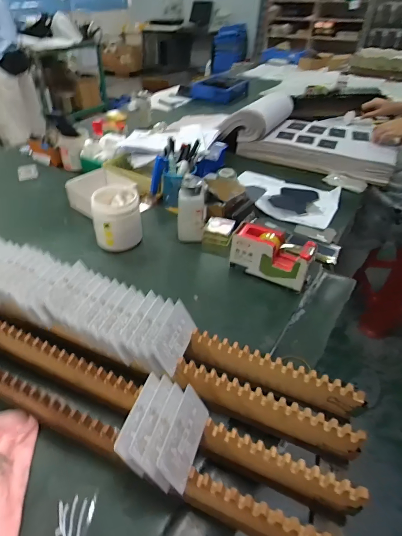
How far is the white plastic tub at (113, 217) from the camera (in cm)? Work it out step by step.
Edge pixels: (116, 183), (116, 252)
Actual size ≈ 14.3 cm
Apparent size = 252 - 183 = 69 px
Focal length ≈ 330 px
Depth = focal length · actual size / apparent size = 330 · 14.3 / 69 = 68.4 cm
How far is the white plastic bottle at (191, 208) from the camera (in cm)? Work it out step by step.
Edge pixels: (191, 174), (191, 242)
Actual size ≈ 13.8 cm
Apparent size = 242 - 174 = 68 px
Depth = focal length · actual size / apparent size = 330 · 13.8 / 68 = 67.0 cm
